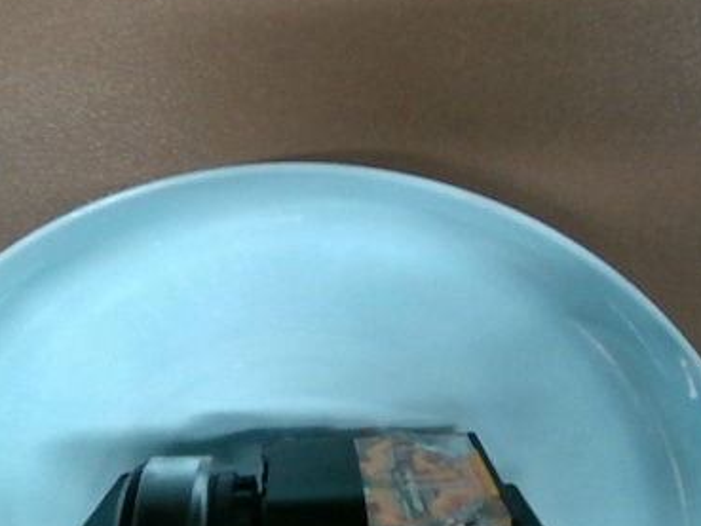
What's the z-distance of the orange switch @ [341, 519] from the camera (mm)? -> Around 120 millimetres.
What's the z-distance of the light blue plate @ [304, 304] from the camera (mm)? -> Maybe 140 millimetres.
What's the camera depth reading for pixel [401, 137] (mm)? -> Pixel [401, 137] sits about 143 millimetres away.
distance from camera to pixel [662, 143] (mm)? -> Pixel [662, 143] sits about 144 millimetres away.
What's the camera depth reading for pixel [565, 523] (mm)? -> Somewhere near 151 millimetres.
